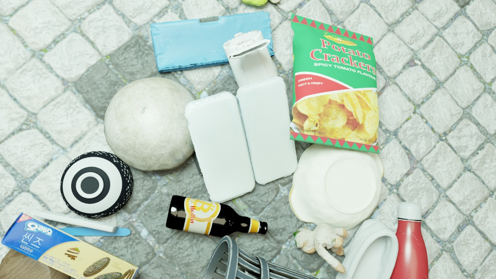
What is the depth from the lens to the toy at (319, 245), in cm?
67.0
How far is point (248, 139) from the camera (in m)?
0.623
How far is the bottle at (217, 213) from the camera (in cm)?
64.8
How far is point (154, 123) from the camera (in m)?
0.578
